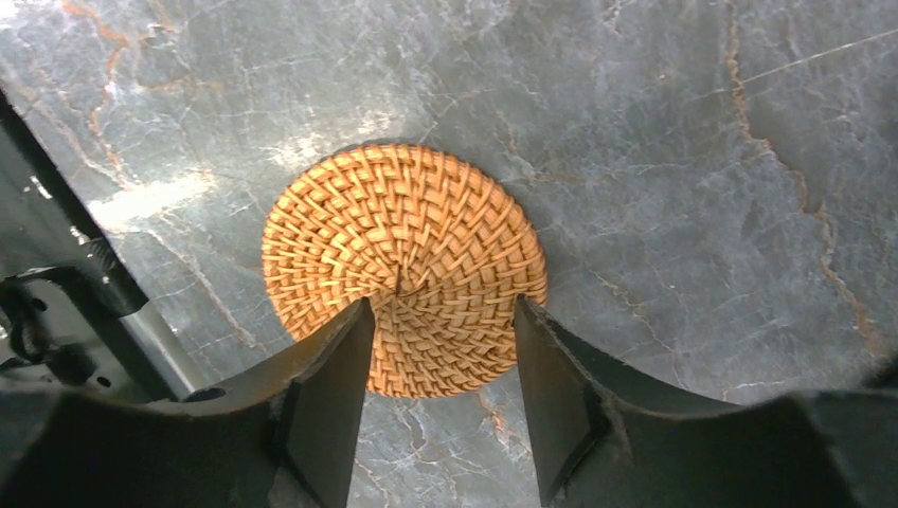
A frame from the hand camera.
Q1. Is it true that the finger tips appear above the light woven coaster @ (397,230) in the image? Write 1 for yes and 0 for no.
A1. 0.

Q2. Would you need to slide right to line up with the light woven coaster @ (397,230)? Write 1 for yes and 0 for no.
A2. 0

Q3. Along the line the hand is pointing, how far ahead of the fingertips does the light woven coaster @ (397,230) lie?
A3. 1.6 cm more.

